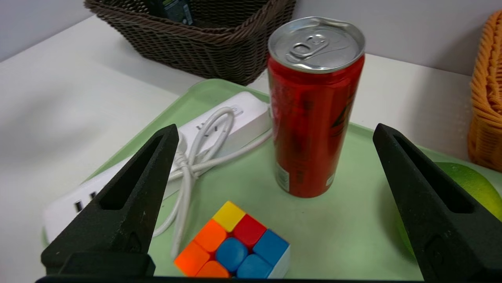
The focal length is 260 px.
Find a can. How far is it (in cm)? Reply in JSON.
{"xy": [316, 44], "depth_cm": 14.4}
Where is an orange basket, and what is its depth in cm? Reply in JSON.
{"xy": [490, 129], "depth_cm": 18.3}
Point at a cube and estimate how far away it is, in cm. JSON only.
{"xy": [236, 249], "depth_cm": 16.7}
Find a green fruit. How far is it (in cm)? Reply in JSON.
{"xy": [468, 178], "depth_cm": 17.5}
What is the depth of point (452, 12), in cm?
30.0
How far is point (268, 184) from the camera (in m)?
0.259
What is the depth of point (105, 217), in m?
0.069
